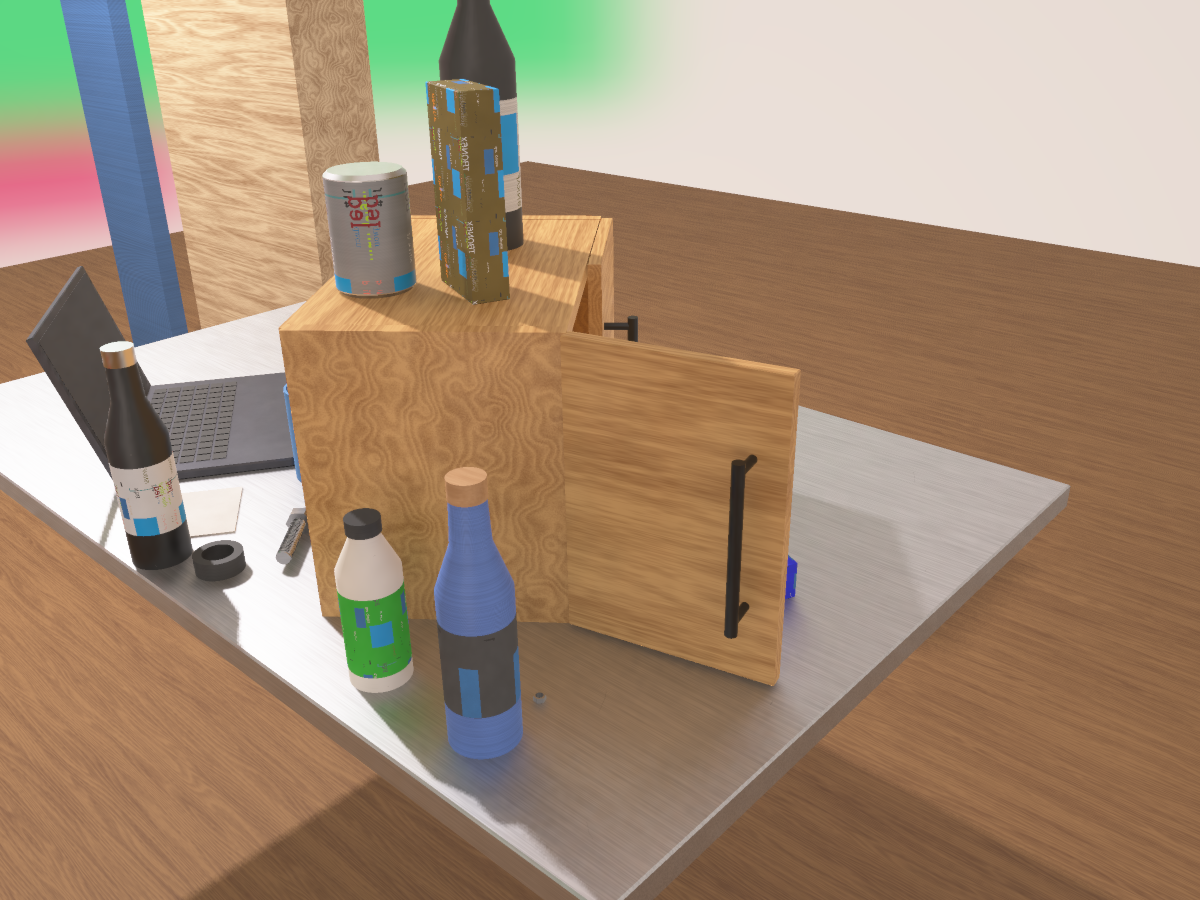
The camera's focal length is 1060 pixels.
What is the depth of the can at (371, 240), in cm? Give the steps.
Real span ~ 11.8 cm
Edges: (363, 162), (378, 297)
Span in pixels = sqrt((378 - 363)**2 + (297 - 162)**2) = 136 px
Depth = focal length * real span / span in pixels = 1060 * 11.8 / 136 = 92.0 cm
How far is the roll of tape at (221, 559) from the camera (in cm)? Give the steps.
Real span ~ 4.8 cm
Edges: (194, 565), (244, 555)
Span in pixels = sqrt((244 - 194)**2 + (565 - 555)**2) = 51 px
Depth = focal length * real span / span in pixels = 1060 * 4.8 / 51 = 99.8 cm
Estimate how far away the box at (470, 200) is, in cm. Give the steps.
Real span ~ 18.7 cm
Edges: (461, 79), (478, 303)
Span in pixels = sqrt((478 - 461)**2 + (303 - 79)**2) = 225 px
Depth = focal length * real span / span in pixels = 1060 * 18.7 / 225 = 88.1 cm
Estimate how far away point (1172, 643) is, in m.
2.16
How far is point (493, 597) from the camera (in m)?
0.77
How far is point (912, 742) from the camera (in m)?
1.90
